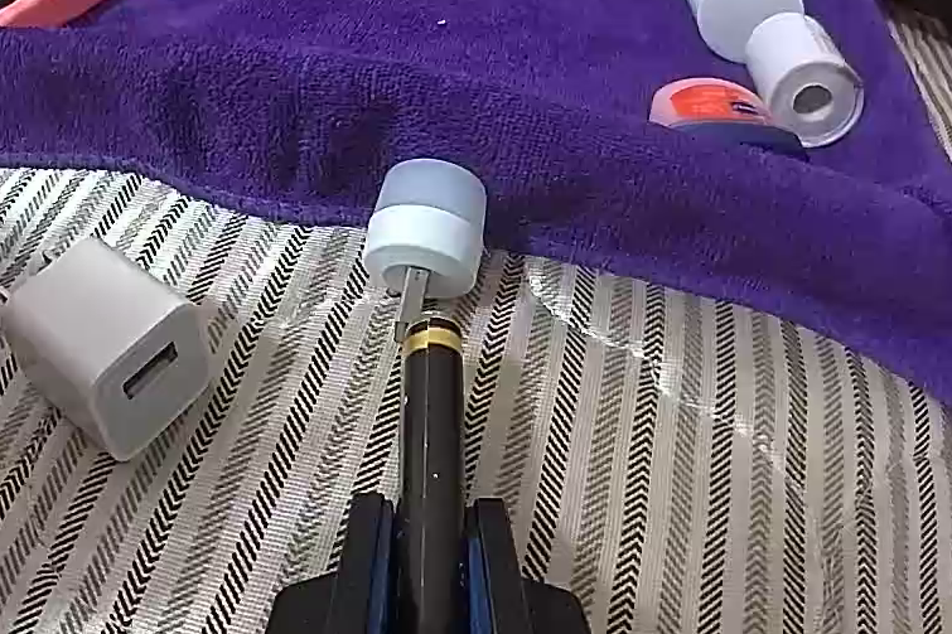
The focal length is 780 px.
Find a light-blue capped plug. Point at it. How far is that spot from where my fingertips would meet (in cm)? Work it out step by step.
Where the fingertips would meet: pixel (432, 539), depth ≈ 12.9 cm
Light-blue capped plug: pixel (425, 221), depth ≈ 14.7 cm
Forward = object depth − fingertip depth = 14.7 − 12.9 = 1.8 cm
Right of the fingertips ≈ -0.1 cm
Down from the fingertips ≈ -5.6 cm
Distance = √(forward² + right² + down²) = √(1.8² + (-0.1)² + (-5.6)²) = 5.9 cm
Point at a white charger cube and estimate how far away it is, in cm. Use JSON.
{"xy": [107, 347], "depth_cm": 12.0}
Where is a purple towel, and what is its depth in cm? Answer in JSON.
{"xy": [410, 25], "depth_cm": 22.5}
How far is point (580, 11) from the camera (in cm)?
23.8
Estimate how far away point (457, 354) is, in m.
0.13
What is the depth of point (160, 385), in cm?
13.1
